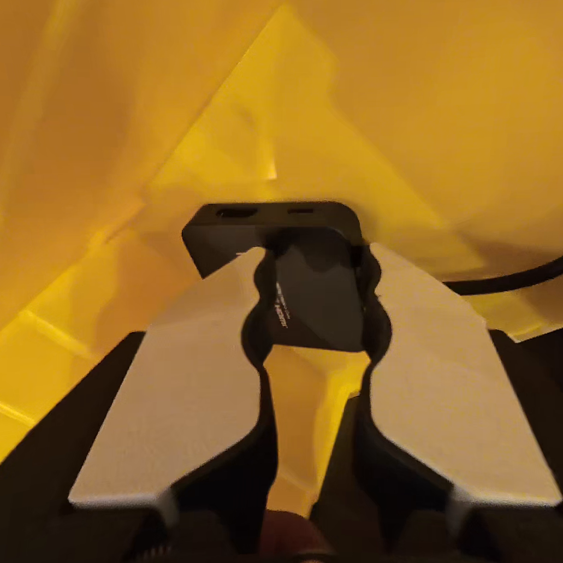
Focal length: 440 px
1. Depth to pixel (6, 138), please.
Close to 3.0 inches.
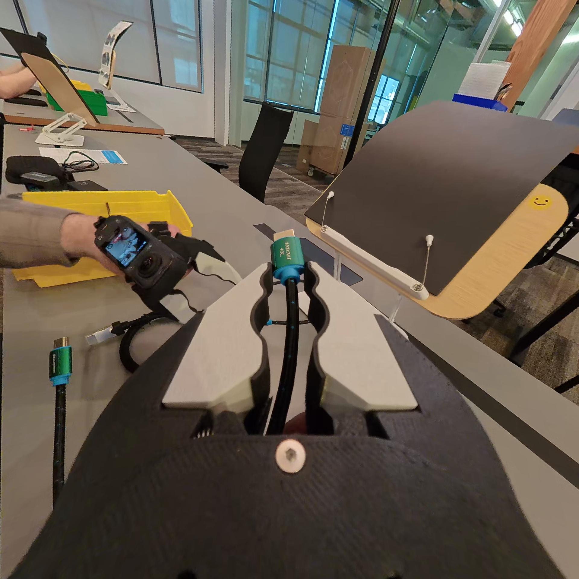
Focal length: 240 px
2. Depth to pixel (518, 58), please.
Close to 69.8 inches.
